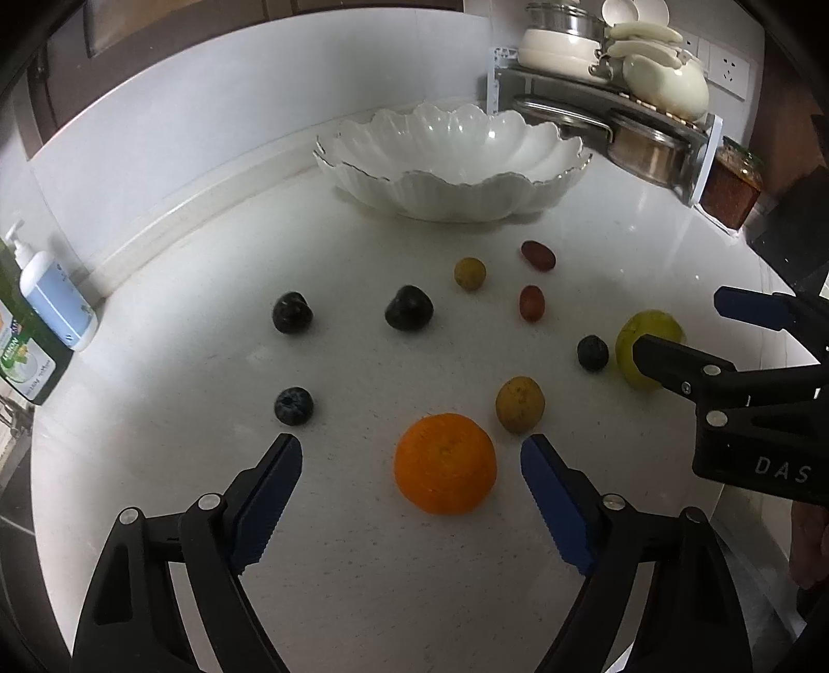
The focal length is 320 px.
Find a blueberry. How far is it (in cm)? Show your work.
Location: (293, 405)
Endpoints: (294, 386), (294, 426)
Span in the image = 426 - 386 = 40 px
Actual span ≈ 2.2 cm
Depth = focal length · actual span / span in the image = 320 · 2.2 / 40 = 17.6 cm
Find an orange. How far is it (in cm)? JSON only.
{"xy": [444, 462], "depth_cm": 11.8}
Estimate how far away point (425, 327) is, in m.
0.201
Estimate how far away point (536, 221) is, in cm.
27.0
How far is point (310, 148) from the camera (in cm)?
37.0
